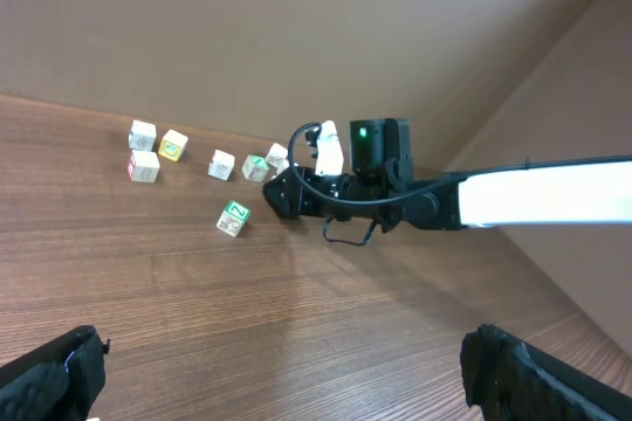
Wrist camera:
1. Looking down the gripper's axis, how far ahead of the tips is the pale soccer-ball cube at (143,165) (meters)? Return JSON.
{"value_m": 0.380}
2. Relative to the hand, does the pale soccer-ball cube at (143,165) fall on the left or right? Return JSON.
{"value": "left"}
